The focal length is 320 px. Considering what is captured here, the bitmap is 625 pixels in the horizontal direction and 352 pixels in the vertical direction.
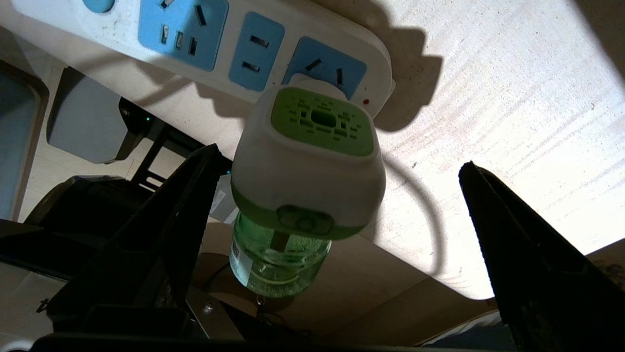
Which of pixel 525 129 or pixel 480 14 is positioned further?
pixel 525 129

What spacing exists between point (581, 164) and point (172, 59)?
0.270 meters

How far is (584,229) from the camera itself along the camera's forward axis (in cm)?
26.1

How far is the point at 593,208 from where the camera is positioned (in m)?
0.246

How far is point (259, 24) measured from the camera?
0.451ft

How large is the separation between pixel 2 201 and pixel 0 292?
52.81 inches

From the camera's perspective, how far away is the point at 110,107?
2.477ft

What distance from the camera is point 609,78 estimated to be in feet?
0.599

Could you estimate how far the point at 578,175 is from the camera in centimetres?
22.6

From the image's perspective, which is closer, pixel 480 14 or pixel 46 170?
pixel 480 14

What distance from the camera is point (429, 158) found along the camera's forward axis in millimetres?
219

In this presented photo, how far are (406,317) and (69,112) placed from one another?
1756 mm

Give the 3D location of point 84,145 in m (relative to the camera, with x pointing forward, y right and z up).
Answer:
(0.833, -0.617, 0.084)

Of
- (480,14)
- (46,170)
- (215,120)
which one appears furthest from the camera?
(46,170)

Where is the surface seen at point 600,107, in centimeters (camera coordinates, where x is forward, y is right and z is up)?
(19.4, 17.8, 4.3)

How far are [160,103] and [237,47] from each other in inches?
3.23

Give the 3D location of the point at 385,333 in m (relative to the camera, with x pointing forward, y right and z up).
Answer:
(1.860, 0.419, -0.928)

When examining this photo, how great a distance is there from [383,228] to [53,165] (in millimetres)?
1484

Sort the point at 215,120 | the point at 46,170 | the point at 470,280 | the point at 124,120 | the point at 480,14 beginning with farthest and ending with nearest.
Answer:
1. the point at 46,170
2. the point at 124,120
3. the point at 470,280
4. the point at 215,120
5. the point at 480,14

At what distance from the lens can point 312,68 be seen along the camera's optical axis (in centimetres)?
14.8

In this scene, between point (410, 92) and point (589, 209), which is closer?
point (410, 92)

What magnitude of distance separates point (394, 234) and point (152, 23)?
0.227m

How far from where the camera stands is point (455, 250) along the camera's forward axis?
28.2cm
